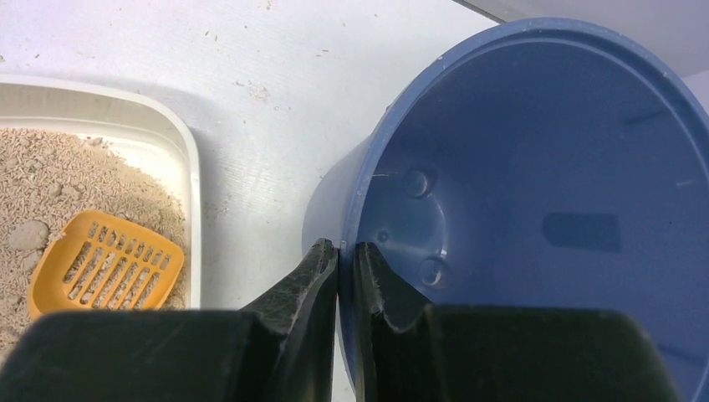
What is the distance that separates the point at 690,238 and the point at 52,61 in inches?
21.50

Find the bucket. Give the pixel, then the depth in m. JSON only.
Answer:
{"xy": [543, 167], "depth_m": 0.265}

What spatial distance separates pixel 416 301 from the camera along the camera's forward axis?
8.4 centimetres

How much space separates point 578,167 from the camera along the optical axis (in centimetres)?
25.1

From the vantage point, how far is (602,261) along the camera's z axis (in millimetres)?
248

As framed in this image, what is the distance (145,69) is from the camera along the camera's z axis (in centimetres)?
37.9

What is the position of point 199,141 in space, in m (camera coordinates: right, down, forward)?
(-0.164, -0.063, 0.390)

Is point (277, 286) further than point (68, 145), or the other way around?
point (68, 145)

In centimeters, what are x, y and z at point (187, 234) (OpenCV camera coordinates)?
(-17.3, 3.5, 38.0)

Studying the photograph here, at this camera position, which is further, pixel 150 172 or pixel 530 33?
pixel 150 172

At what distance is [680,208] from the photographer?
216mm

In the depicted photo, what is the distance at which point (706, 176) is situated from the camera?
0.201 meters

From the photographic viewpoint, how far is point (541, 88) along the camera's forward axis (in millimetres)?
214

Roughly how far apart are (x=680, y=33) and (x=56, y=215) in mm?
739

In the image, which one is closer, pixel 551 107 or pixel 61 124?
pixel 551 107

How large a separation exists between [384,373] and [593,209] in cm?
25.9

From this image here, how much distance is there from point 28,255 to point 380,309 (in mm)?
404

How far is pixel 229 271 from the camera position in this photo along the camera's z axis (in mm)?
395
